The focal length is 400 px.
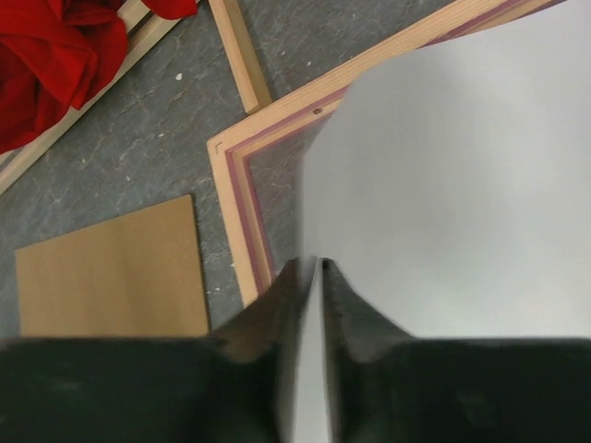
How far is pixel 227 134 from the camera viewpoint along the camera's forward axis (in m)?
0.306

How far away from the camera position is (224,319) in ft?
1.075

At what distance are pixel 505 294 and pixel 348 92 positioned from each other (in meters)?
0.156

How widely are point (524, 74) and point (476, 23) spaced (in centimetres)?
4.2

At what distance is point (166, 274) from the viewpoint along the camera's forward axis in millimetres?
363

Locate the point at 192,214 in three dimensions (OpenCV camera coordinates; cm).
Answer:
(-8.8, -0.6, 34.7)

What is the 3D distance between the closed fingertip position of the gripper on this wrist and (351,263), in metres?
0.115

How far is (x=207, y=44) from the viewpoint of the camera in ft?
1.142

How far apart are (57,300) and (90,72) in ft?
0.861

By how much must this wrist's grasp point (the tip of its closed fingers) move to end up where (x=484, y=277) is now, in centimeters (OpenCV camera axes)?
(9.9, 1.4, 6.7)

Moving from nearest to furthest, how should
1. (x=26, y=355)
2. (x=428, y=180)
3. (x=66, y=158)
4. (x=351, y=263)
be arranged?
(x=26, y=355), (x=428, y=180), (x=351, y=263), (x=66, y=158)

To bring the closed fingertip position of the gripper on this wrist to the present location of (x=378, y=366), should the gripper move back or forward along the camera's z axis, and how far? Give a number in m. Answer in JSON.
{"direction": "back", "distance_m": 0.109}

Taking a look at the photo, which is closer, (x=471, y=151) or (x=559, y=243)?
(x=559, y=243)

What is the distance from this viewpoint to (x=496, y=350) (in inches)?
1.27

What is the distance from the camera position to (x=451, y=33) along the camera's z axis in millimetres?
229

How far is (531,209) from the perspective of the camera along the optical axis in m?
0.204

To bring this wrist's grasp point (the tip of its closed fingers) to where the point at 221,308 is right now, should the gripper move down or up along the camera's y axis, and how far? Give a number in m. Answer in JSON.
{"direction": "down", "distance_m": 0.054}

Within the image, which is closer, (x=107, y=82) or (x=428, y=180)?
(x=428, y=180)

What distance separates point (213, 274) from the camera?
0.336 metres

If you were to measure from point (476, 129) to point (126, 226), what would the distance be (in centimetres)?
32.3

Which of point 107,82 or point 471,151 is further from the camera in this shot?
point 107,82

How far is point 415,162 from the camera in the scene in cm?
23.9

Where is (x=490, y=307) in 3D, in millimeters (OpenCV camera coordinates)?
(108, 48, 214)

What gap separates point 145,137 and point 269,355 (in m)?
0.361

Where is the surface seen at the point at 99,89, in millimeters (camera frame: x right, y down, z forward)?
(-169, -114, 351)

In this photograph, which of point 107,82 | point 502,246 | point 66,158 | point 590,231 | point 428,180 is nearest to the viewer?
point 590,231

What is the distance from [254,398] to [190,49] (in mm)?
363
